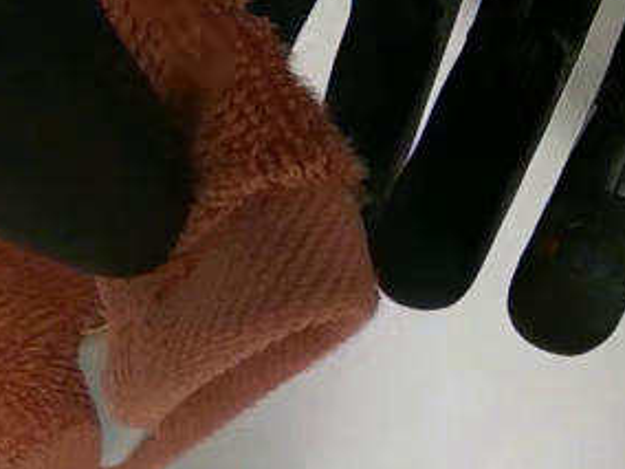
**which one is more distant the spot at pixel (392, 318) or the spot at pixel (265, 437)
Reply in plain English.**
That's the spot at pixel (392, 318).

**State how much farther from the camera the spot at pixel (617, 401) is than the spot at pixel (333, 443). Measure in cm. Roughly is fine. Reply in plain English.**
Roughly 19 centimeters.

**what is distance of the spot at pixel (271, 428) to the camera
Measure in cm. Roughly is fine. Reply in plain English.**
I'd say 31 centimeters.

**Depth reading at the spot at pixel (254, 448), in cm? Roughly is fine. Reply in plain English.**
Looks like 30 centimeters.

